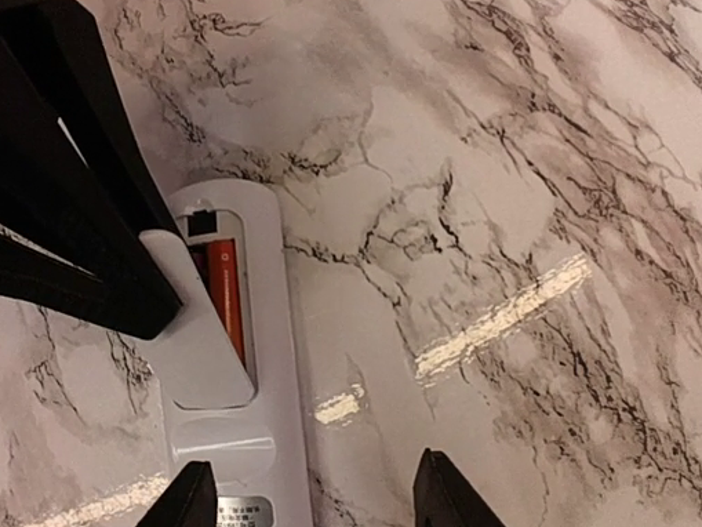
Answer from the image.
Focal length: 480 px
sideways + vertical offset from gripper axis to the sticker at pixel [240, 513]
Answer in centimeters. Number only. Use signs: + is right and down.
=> [-2.1, 3.9]
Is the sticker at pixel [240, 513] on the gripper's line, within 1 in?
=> No
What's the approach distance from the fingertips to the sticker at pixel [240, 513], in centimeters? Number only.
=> 1.3
